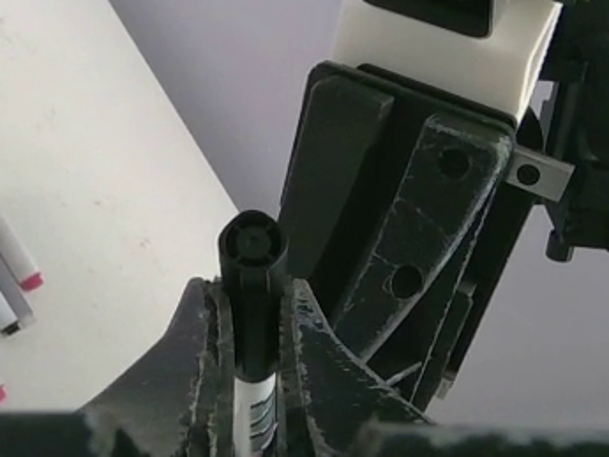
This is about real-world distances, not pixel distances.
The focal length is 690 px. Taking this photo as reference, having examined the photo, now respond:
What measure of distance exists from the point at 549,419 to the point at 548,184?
564 millimetres

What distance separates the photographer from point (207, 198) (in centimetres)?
64.0

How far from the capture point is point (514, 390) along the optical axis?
0.70 metres

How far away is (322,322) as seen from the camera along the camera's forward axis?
4.58 inches

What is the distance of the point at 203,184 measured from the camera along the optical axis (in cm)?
64.7

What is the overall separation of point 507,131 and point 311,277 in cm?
6.4

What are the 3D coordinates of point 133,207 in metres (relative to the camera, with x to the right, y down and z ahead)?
(-0.131, -0.016, 0.523)

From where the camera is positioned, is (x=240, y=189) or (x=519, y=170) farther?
(x=240, y=189)

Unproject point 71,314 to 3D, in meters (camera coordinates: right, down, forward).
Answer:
(-0.139, 0.052, 0.407)

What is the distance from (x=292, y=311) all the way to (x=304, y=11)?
0.59 meters

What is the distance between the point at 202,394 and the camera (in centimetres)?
8.6

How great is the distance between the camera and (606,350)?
665mm

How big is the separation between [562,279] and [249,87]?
353 mm

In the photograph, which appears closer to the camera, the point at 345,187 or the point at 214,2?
the point at 345,187

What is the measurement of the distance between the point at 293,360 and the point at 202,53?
641 millimetres

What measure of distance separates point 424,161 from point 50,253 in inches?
11.88

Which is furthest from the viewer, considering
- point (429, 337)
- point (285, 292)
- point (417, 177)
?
point (429, 337)

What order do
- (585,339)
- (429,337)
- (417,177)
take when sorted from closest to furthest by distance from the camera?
(417,177) → (429,337) → (585,339)

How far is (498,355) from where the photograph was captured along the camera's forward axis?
2.270 ft

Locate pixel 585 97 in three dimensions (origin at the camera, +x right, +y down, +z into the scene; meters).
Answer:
(0.099, -0.046, 0.250)

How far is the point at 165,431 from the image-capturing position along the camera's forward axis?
0.07 meters

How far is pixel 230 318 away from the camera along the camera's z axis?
0.404ft

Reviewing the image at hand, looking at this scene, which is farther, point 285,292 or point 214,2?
point 214,2
